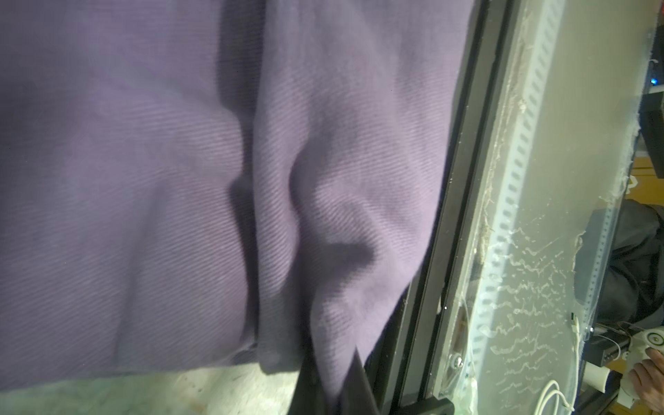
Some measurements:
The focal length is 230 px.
[request] To aim straight at the pants at column 144, row 180, how far up or down in the end effector's frame should the gripper travel?
(a) down 6.4 cm (b) up 6.4 cm
[reply] (b) up 6.4 cm
